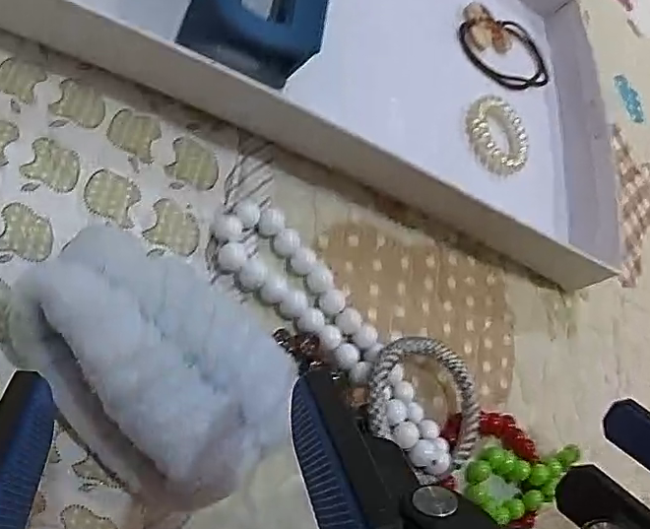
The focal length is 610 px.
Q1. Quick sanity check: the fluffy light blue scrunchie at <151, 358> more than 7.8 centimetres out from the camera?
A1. Yes

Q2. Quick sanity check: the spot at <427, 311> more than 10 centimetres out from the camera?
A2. Yes

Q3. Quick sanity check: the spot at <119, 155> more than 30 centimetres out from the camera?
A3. No

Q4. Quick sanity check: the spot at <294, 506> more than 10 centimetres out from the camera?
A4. Yes

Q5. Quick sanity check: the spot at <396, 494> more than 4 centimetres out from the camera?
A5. Yes

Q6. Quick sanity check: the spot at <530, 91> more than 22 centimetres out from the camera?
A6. Yes

